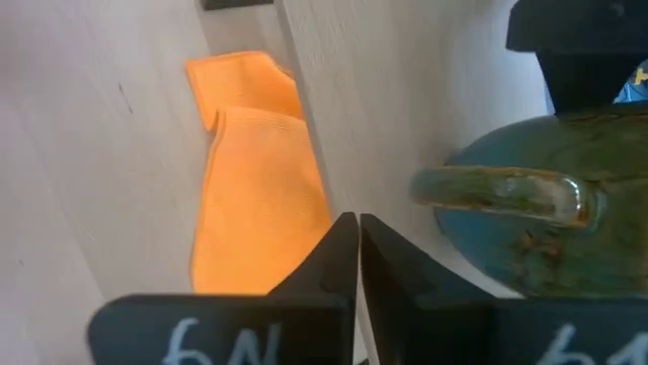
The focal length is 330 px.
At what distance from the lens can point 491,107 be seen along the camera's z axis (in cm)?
22.2

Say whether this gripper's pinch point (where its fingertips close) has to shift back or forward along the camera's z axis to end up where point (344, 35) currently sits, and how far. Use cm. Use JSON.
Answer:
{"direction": "forward", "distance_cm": 6.0}

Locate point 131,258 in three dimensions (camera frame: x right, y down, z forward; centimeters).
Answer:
(-15.5, 6.0, 26.4)

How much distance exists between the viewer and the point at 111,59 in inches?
9.81

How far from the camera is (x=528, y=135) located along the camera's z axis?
16.5cm

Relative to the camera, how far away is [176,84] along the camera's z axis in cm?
27.1

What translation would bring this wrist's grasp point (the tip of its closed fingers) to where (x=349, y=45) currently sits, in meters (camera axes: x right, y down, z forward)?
(0.003, -0.090, 0.062)

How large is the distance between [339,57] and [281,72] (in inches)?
5.48

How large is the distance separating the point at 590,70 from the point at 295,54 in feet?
0.466

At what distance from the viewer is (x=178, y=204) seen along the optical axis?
0.278m

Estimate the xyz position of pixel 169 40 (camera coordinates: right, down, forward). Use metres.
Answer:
(-0.125, -0.116, 0.266)

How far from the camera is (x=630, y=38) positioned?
0.099 metres

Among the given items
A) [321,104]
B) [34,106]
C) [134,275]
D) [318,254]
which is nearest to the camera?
[318,254]

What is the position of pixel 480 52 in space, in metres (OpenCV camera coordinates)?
(0.103, -0.085, 0.215)

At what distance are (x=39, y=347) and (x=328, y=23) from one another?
11.79 inches

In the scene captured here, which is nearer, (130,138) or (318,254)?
(318,254)

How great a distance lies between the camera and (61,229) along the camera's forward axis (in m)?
0.242

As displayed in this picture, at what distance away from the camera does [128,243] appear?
0.263 metres

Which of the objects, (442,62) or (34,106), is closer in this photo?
(442,62)

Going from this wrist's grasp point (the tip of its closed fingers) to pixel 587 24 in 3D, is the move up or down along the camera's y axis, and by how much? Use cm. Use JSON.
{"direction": "up", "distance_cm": 6.8}

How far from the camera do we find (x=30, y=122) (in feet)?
0.754

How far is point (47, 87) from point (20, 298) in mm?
151

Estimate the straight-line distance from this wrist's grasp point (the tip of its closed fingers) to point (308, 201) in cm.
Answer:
21.6

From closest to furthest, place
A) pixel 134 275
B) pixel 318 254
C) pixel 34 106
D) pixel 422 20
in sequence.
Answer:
pixel 318 254 < pixel 422 20 < pixel 34 106 < pixel 134 275

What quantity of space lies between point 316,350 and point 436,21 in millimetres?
208

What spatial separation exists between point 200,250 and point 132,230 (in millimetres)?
56
